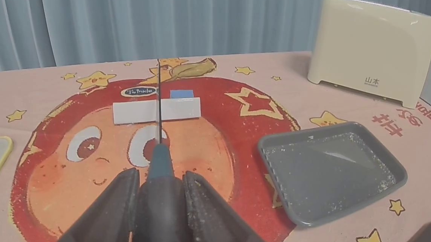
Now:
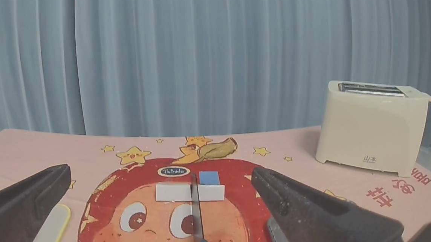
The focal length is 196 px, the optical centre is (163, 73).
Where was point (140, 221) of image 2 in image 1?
[92, 148]
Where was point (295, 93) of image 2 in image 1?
[280, 26]
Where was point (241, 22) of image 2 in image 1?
out of view
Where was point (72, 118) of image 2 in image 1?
[43, 61]
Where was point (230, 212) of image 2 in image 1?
[207, 133]
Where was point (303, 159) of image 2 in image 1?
[294, 78]
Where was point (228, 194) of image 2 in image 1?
[205, 112]
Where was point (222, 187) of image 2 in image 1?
[196, 102]
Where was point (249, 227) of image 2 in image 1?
[233, 152]
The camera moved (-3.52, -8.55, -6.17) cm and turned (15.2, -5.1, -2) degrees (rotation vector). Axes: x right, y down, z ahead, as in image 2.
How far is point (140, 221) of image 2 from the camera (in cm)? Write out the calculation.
Same point in image 1: (92, 148)
Lens distortion: too large to triangulate
Estimated depth ≈ 25.3 cm
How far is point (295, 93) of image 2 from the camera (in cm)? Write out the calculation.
Same point in image 1: (280, 26)
Lens distortion: too large to triangulate
Estimated depth ≈ 87.6 cm
